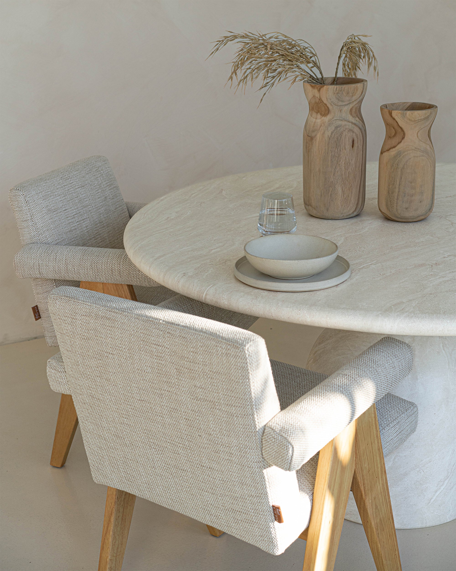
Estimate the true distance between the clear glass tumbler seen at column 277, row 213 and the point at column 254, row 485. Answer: 2.4 ft
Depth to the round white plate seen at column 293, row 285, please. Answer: 6.0 ft
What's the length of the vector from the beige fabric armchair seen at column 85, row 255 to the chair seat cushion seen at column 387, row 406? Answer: 3.0 ft
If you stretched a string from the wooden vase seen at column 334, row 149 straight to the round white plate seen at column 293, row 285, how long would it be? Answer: 1.7 ft
